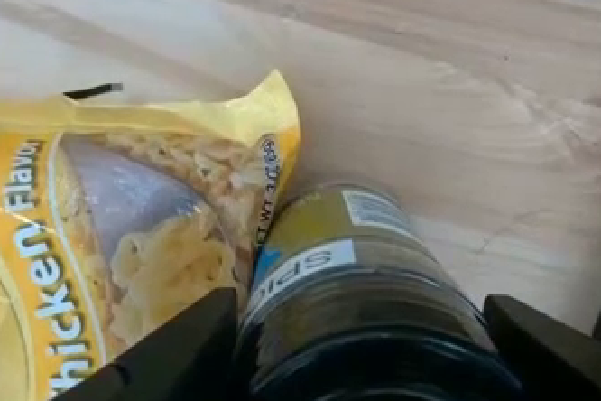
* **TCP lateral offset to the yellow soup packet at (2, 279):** left: 7.7 cm
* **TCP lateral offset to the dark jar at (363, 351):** left: 0.4 cm
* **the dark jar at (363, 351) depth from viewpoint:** 7.1 cm
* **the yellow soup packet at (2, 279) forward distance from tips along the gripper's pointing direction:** 1.9 cm
